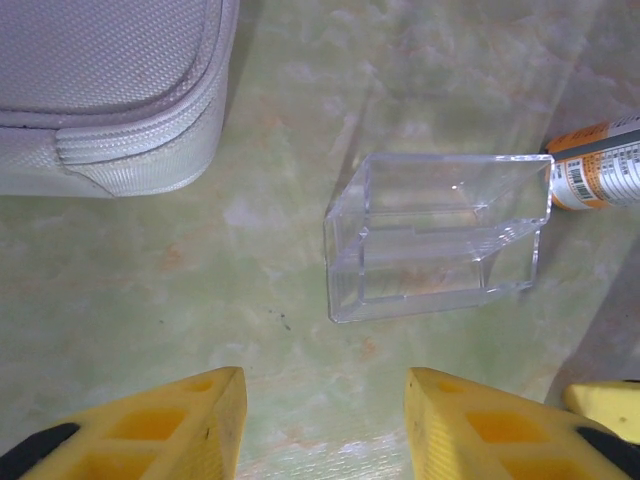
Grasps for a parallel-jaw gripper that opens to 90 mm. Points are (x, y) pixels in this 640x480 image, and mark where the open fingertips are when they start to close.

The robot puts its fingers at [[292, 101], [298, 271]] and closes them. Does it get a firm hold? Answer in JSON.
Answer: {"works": false, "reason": "misses"}

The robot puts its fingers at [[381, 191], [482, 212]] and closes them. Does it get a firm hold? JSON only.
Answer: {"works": false, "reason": "too_narrow"}

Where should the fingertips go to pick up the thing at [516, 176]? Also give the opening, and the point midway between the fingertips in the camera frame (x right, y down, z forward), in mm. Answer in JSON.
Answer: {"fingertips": [[448, 147], [454, 259]], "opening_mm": 60, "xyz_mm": [70, -20, 209]}

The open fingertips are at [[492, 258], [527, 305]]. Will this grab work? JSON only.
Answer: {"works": true}

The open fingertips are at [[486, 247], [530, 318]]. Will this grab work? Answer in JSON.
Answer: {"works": false, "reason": "blocked"}

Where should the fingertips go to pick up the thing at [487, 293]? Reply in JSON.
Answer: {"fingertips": [[495, 262], [521, 306]]}

